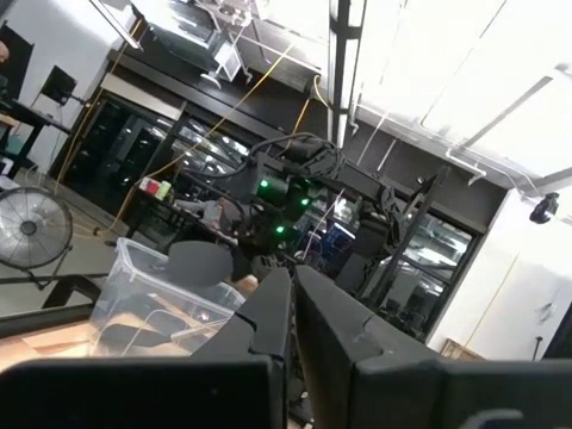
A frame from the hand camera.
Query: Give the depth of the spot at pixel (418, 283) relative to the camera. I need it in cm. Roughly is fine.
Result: 472
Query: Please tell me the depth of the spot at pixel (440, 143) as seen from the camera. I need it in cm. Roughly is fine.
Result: 466
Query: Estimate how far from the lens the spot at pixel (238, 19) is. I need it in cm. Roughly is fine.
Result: 401
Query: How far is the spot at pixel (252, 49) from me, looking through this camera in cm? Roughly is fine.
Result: 472
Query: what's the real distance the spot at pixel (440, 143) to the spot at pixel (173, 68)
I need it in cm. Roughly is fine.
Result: 349
